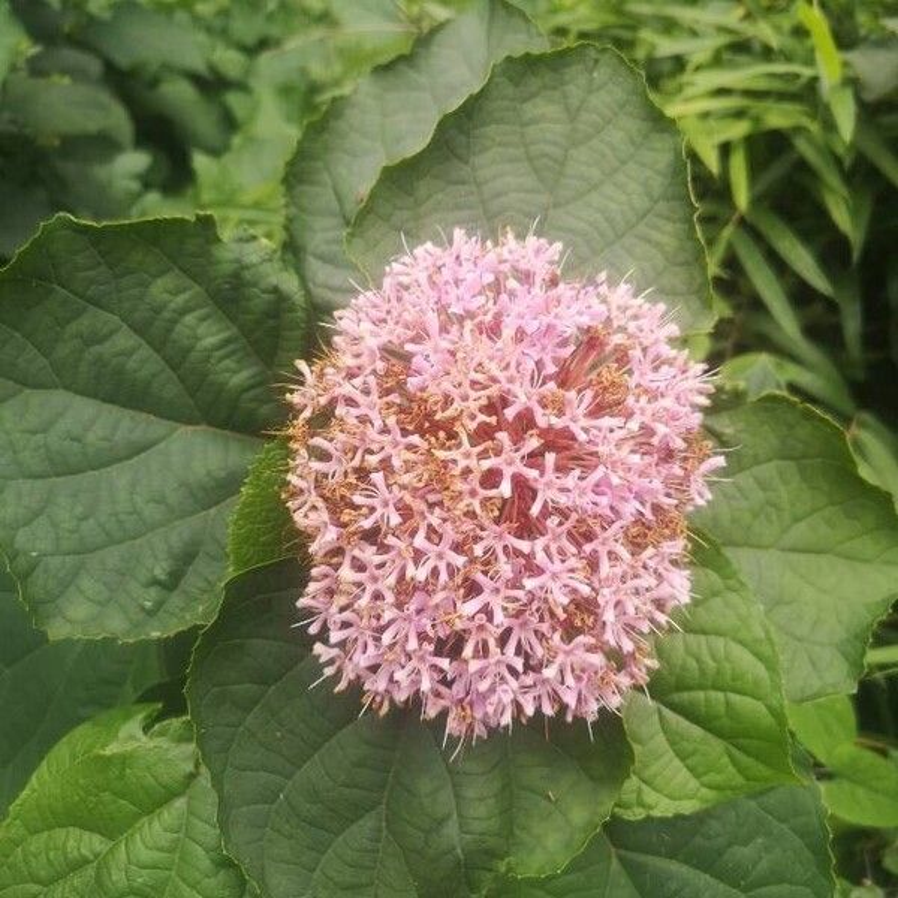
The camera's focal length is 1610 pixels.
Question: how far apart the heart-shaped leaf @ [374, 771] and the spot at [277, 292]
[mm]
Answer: 126 millimetres

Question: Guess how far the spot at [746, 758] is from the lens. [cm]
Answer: 38.9 centimetres

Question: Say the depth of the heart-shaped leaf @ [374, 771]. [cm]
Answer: 40.0 centimetres

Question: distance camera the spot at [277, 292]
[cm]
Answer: 42.1 centimetres

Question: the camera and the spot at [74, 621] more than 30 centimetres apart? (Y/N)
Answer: Y

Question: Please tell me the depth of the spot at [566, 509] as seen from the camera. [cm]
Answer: 37.5 centimetres

